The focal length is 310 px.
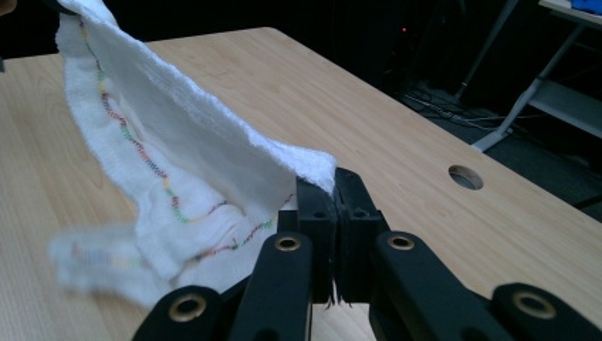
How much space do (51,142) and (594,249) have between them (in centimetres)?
64.9

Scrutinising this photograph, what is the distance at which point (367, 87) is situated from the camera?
0.579 m

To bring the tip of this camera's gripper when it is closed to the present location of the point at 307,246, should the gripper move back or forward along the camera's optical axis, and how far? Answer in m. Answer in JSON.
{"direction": "back", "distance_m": 0.043}

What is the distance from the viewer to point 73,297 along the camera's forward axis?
236 millimetres

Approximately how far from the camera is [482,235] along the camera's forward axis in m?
0.356

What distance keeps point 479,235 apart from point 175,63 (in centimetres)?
52.0

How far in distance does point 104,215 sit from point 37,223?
0.052 m

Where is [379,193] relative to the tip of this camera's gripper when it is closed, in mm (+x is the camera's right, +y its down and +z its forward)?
(89, 19, 265)

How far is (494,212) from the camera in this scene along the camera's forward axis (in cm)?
38.7

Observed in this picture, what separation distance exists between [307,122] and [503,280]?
0.308m

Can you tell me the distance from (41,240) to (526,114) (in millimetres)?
2151

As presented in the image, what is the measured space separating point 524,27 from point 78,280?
213.0 centimetres

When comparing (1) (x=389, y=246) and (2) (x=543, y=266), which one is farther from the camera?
(2) (x=543, y=266)

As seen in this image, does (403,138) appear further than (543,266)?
Yes

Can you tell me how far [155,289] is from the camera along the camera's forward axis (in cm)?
24.7

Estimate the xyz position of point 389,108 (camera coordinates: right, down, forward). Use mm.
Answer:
(156, -109, 534)

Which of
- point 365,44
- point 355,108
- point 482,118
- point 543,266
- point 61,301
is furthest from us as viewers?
point 482,118

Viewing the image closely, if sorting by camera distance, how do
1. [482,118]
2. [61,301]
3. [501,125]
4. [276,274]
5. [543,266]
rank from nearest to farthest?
[276,274] → [61,301] → [543,266] → [501,125] → [482,118]

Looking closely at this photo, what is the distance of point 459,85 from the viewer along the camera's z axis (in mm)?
1988

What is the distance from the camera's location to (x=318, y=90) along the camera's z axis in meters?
0.538

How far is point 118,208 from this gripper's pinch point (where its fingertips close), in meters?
0.266

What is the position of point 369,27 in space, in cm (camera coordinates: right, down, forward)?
(32.3, -66.2, 141.3)

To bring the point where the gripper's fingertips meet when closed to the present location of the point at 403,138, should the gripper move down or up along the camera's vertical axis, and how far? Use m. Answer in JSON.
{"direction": "up", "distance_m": 0.059}

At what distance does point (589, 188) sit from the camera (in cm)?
163.5

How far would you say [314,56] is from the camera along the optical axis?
64.1 centimetres

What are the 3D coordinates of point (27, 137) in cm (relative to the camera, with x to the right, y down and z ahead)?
(-30.9, -3.9, 34.7)

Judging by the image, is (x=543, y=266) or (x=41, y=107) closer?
(x=543, y=266)
